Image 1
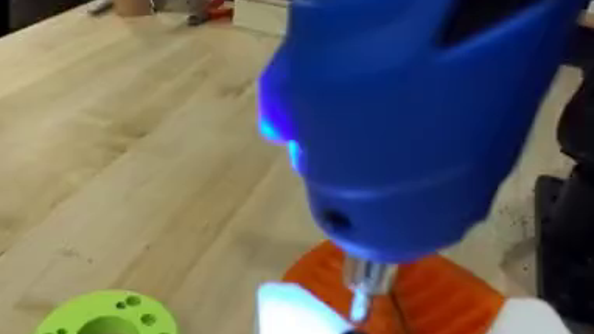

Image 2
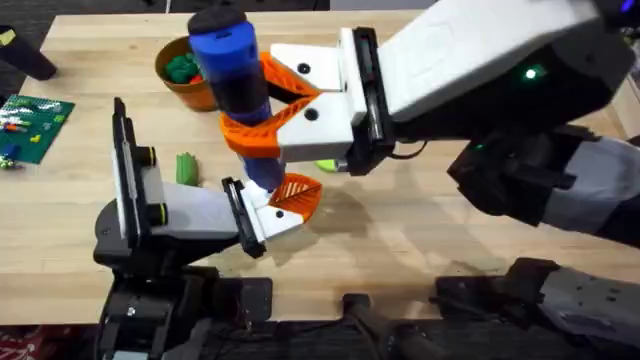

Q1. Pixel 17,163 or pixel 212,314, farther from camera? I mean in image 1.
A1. pixel 17,163

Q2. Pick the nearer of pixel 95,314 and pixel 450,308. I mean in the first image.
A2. pixel 450,308

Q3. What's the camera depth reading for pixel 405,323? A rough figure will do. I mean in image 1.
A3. 0.13 metres

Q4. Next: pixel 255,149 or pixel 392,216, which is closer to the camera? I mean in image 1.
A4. pixel 392,216

